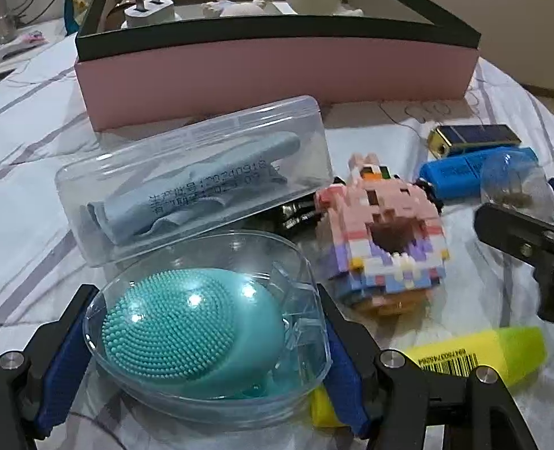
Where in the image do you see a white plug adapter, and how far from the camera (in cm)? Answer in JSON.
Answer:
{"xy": [147, 9], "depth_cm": 16.1}

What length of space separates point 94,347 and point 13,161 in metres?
0.13

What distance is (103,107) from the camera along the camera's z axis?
16.6 centimetres

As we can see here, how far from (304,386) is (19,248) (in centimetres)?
12.5

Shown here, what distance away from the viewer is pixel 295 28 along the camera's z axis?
16.8 centimetres

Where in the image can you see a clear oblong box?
(192, 177)

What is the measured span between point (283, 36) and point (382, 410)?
0.573 ft

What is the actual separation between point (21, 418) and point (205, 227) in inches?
2.99

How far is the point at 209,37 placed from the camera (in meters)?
0.16

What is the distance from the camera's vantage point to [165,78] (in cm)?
16.7

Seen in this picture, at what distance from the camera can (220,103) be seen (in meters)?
0.19

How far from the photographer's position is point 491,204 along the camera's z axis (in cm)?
14.4

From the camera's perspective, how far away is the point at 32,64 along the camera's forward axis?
0.22 m

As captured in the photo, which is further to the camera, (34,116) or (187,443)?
(34,116)

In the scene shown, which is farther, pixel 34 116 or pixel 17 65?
pixel 17 65

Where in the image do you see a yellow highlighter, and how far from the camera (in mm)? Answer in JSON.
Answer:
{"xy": [480, 350], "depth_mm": 107}

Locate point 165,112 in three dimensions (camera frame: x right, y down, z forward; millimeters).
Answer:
(-61, -64, 183)

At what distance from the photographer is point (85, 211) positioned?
0.306 ft

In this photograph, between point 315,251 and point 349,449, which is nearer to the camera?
point 349,449

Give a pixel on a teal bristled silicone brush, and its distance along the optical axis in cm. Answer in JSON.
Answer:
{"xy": [189, 327], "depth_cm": 8.7}

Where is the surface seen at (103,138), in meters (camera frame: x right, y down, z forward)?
(-0.093, -0.047, 0.170)
